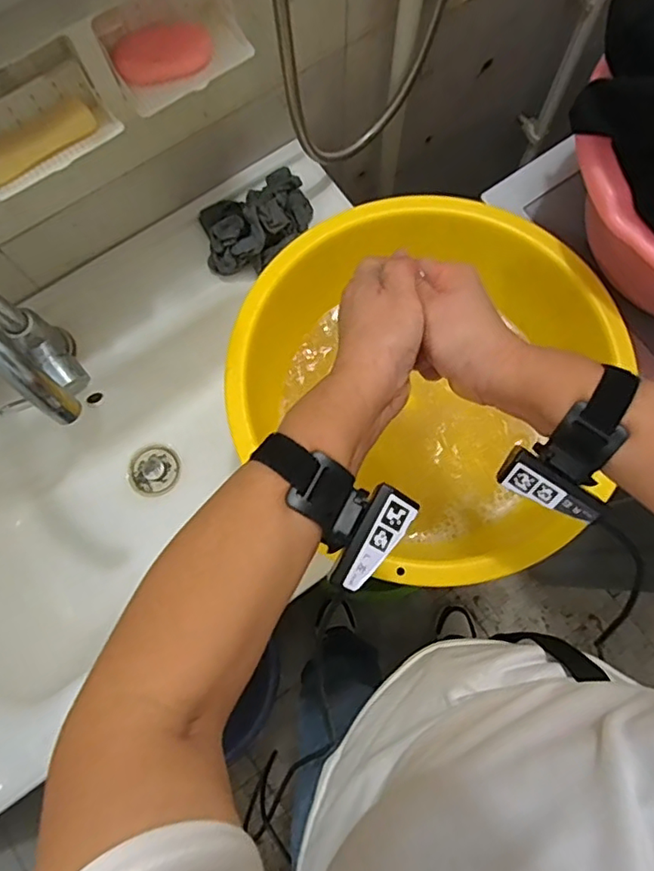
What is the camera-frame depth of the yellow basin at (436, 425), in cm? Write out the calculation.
Edges: (224, 370), (636, 370)
Actual span across the view ~ 42.6 cm
Apparent span = 636 - 224 = 412 px
Focal length ~ 560 px
Depth = focal length * actual span / apparent span = 560 * 42.6 / 412 = 57.9 cm
